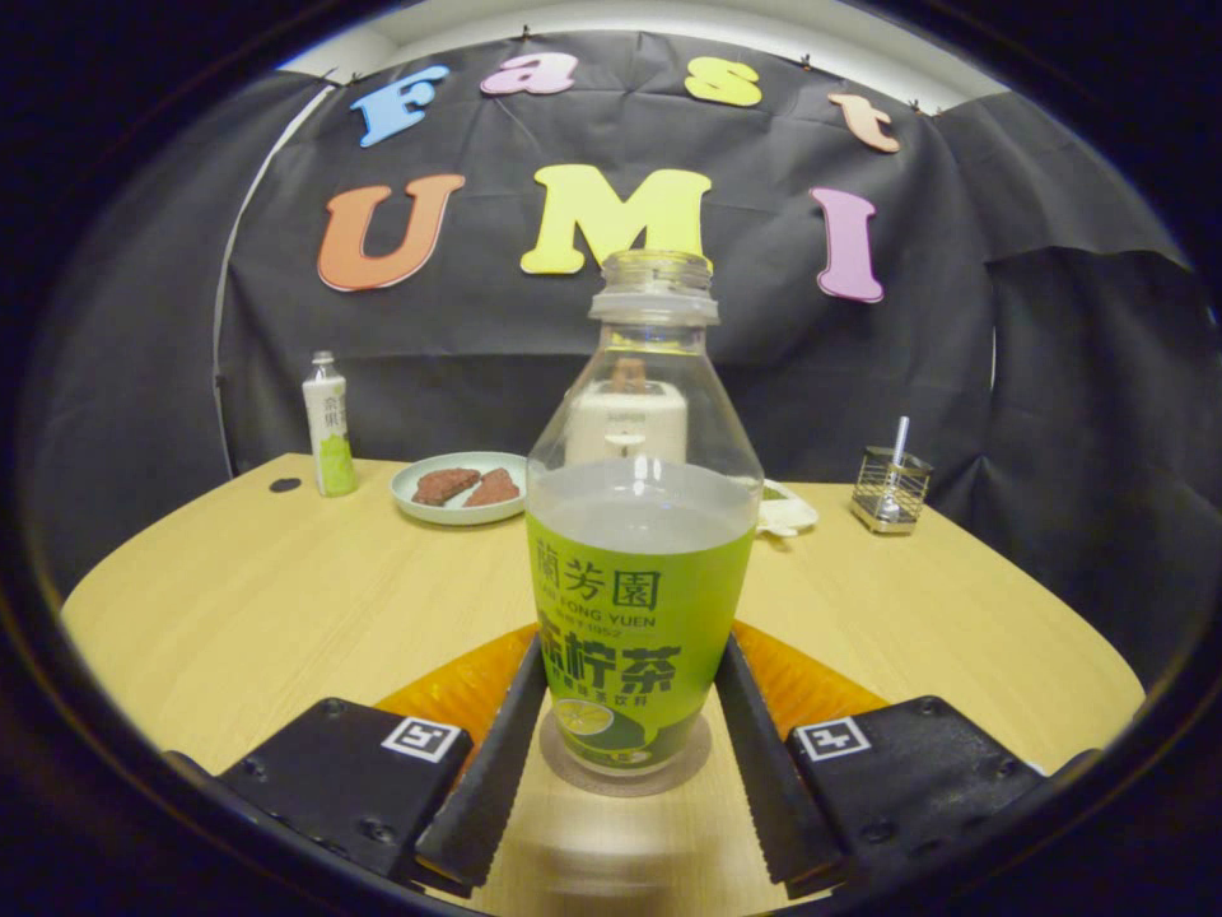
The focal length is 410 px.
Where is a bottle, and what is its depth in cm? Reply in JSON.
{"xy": [644, 469], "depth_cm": 9.1}
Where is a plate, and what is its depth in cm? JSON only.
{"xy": [452, 513], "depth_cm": 38.8}
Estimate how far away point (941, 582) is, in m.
0.32
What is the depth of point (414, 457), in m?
0.67
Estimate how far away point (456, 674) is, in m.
0.10
